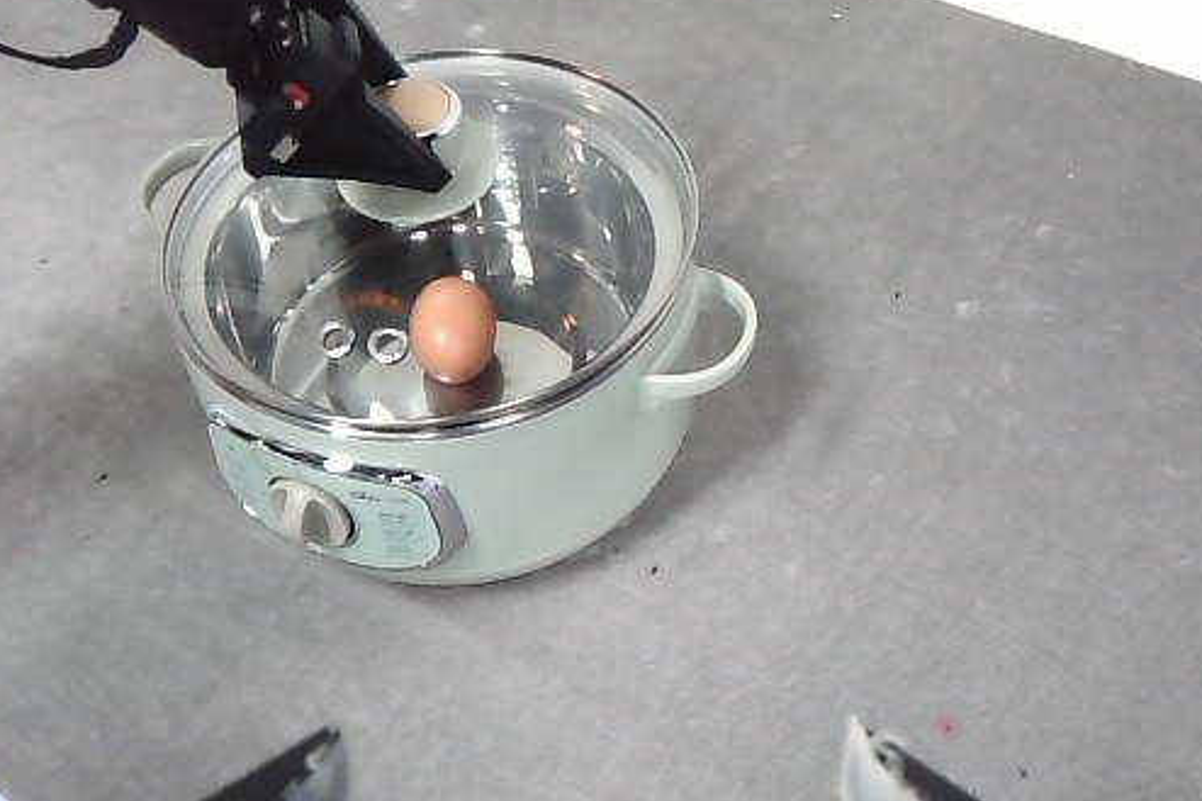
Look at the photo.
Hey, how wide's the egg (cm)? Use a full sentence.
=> To fit around the egg, the fingers should spread 4.0 cm.
